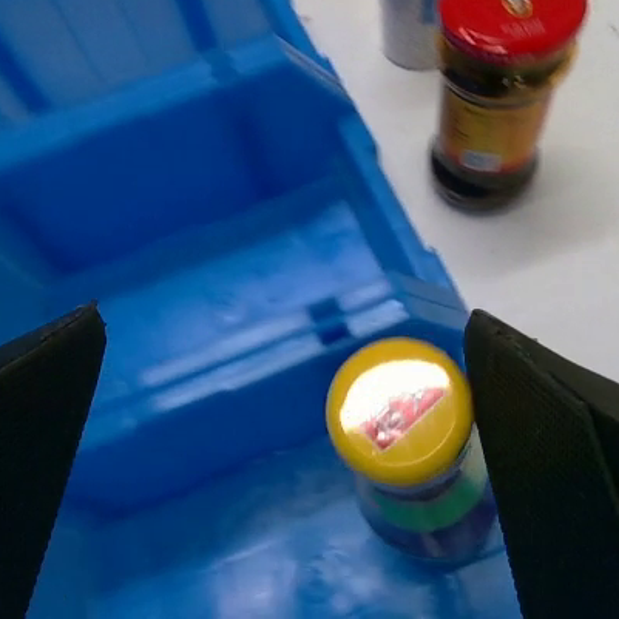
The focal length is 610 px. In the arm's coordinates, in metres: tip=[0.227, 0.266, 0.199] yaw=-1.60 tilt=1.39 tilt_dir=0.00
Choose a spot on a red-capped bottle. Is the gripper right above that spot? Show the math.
Red-capped bottle: at (503, 87)
Going straight down, the gripper lands at: (348, 461)
Gap right in the image ≈ 0.085 m
Gap up in the image ≈ 0.148 m
Image right, in the arm's axes = (cos(yaw), sin(yaw)) = (cos(-1.60), sin(-1.60)) = (-0.029, -1.000)
Image up, in the arm's axes = (-sin(yaw), cos(yaw)) = (1.000, -0.029)
Move = gap right × image right + gap up × image up = 0.085 × (-0.029, -1.000) + 0.148 × (1.000, -0.029) = (0.146, -0.089) m
Goal = tip + move = (0.227, 0.266) + (0.146, -0.089) = (0.373, 0.177) m
Length of the move = √(0.146² + (-0.089)²) = 0.171 m
Lined up (within 0.02 m)? 0.171 ≥ 0.02, so no
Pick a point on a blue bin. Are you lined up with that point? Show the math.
Blue bin: at (127, 173)
Going straight down, the gripper lands at: (348, 461)
Gap right in the image ≈ -0.113 m
Gap up in the image ≈ 0.141 m
Image right, in the arm's axes = (cos(yaw), sin(yaw)) = (cos(-1.60), sin(-1.60)) = (-0.029, -1.000)
Image up, in the arm's axes = (-sin(yaw), cos(yaw)) = (1.000, -0.029)
Move = gap right × image right + gap up × image up = -0.113 × (-0.029, -1.000) + 0.141 × (1.000, -0.029) = (0.144, 0.109) m
Goal = tip + move = (0.227, 0.266) + (0.144, 0.109) = (0.371, 0.375) m
Length of the move = √(0.144² + 0.109²) = 0.181 m
Lined up (within 0.02 m)? 0.181 ≥ 0.02, so no
